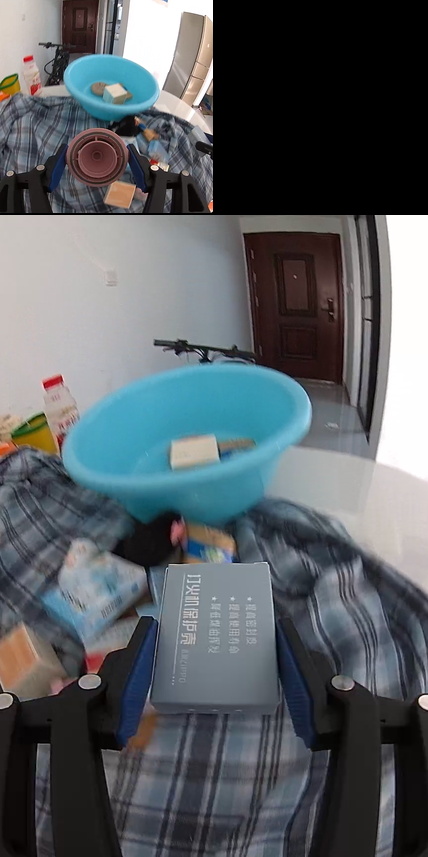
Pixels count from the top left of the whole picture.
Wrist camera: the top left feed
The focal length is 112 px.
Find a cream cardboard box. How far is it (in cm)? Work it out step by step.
Position in the image: (114, 95)
Endpoints: (103, 92), (126, 94)
Span in pixels = √((126 − 103)² + (94 − 92)²) = 23 px
Physical span ≈ 7.9 cm
Depth = focal length × physical span / span in pixels = 112 × 7.9 / 23 = 38.5 cm
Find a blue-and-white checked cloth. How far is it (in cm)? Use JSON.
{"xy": [24, 131], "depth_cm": 24.9}
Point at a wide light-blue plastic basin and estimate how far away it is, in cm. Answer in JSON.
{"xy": [144, 88], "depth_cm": 37.0}
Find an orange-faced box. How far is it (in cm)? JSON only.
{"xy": [120, 196], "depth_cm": 16.9}
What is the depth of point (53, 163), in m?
0.077
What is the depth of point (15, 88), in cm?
40.7
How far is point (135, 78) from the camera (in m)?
0.413
